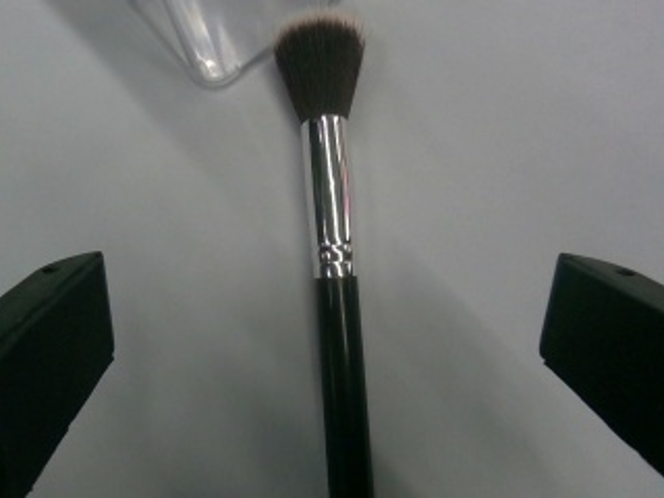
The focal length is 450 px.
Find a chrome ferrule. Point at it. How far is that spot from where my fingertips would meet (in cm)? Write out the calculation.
Where the fingertips would meet: pixel (317, 274), depth ≈ 11.2 cm
Chrome ferrule: pixel (322, 129), depth ≈ 13.3 cm
Forward = object depth − fingertip depth = 13.3 − 11.2 = 2.1 cm
Right of the fingertips ≈ 0.3 cm
Down from the fingertips ≈ -4.2 cm
Total distance = √(forward² + right² + down²) = √(2.1² + 0.3² + (-4.2)²) = 4.7 cm
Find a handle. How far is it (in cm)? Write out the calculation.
Position in the image: (345, 399)
Opposite edges: (323, 389), (365, 386)
Size in the image = √((365 − 323)² + (389 − 386)²) = 42 px
Physical size ≈ 1.1 cm
Distance from the camera = focal length × physical size ÷ size in the image = 450 × 1.1 ÷ 42 = 11.8 cm
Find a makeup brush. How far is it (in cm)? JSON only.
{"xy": [320, 42], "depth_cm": 13.4}
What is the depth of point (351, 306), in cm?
12.5
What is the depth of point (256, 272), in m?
0.135
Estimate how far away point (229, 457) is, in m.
0.127
